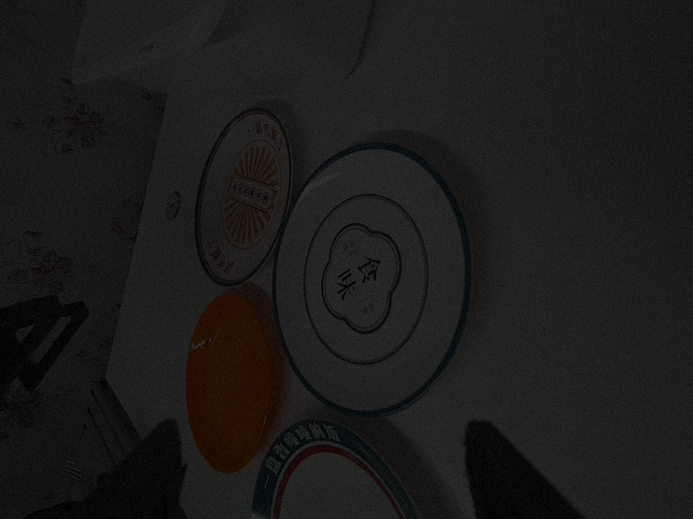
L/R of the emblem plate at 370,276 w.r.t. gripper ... Right.
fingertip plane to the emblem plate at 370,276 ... 0.17 m.
